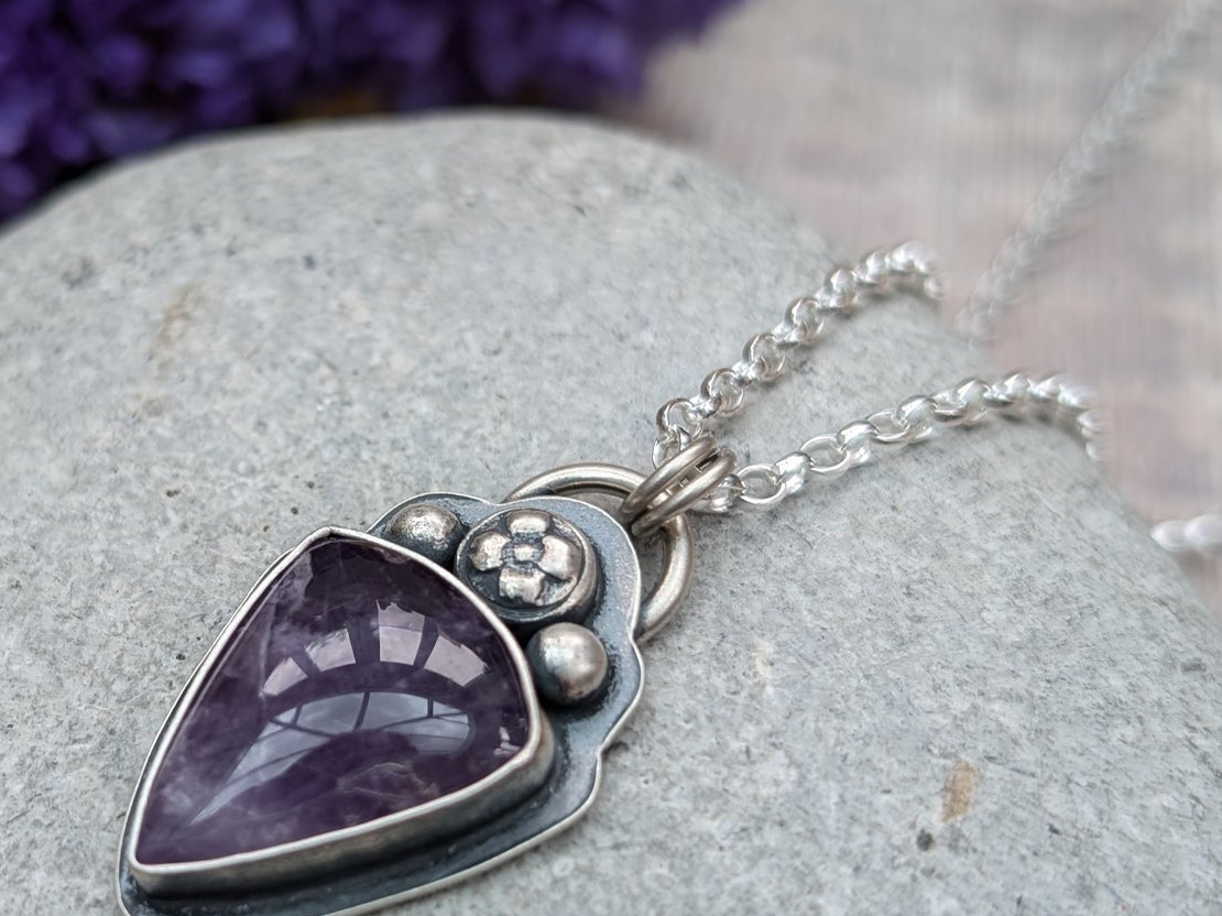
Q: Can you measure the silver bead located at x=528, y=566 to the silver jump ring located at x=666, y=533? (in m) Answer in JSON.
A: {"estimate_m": 0.009}
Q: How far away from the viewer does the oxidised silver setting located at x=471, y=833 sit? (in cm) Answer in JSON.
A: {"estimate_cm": 11.0}
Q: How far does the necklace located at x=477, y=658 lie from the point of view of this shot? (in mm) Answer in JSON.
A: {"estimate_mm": 112}
